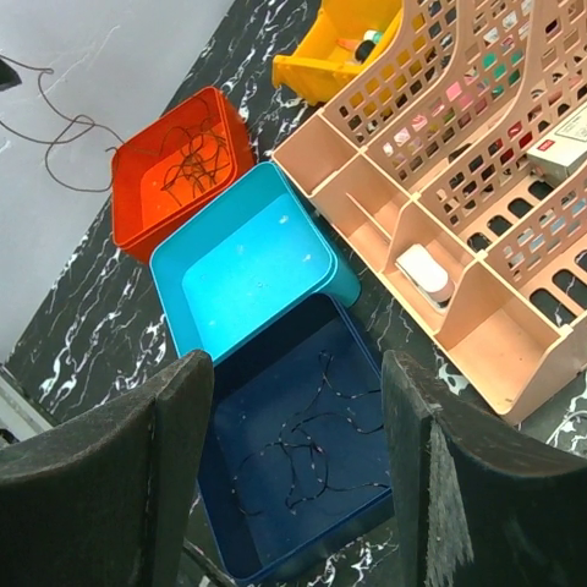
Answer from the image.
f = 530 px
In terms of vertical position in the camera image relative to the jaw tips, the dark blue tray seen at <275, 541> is further down.
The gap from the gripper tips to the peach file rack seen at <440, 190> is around 33.0 centimetres.
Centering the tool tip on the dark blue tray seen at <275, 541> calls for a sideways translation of 3.1 centimetres left.
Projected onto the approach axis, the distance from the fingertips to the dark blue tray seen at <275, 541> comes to 5.0 centimetres.
